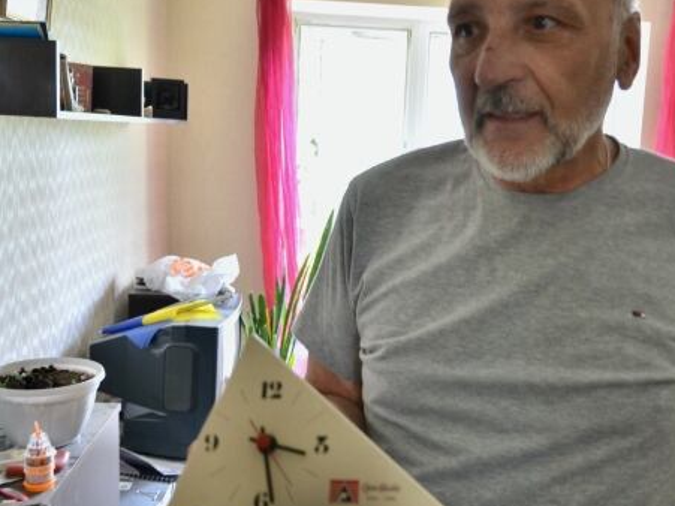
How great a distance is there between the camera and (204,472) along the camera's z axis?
0.67 metres

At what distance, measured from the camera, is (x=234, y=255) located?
409 centimetres

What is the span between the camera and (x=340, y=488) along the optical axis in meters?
0.66

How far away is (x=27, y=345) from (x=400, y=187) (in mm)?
1647

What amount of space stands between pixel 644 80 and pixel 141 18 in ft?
8.97

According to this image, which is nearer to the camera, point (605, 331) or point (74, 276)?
point (605, 331)

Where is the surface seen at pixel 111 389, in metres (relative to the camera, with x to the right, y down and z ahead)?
(-0.78, 0.48, 2.75)

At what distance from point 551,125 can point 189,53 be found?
11.7 ft

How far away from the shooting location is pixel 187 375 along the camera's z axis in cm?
273

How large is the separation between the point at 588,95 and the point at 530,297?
0.27 meters

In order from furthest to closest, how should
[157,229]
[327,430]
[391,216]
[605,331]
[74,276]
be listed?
1. [157,229]
2. [74,276]
3. [391,216]
4. [605,331]
5. [327,430]

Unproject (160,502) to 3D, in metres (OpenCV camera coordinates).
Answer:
(-0.55, 0.79, 2.47)

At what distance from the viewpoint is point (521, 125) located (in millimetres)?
909

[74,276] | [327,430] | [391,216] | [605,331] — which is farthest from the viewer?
[74,276]

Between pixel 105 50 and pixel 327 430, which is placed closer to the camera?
pixel 327 430

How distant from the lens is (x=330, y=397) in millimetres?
1035

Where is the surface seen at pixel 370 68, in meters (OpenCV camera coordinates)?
(0.20, -1.09, 4.49)

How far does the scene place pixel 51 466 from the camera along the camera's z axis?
58.6 inches

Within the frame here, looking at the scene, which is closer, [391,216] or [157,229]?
[391,216]

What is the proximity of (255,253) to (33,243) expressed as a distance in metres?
2.06

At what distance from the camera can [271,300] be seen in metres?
4.26

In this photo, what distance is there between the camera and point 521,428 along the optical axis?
2.75 feet

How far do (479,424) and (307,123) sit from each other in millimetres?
3797
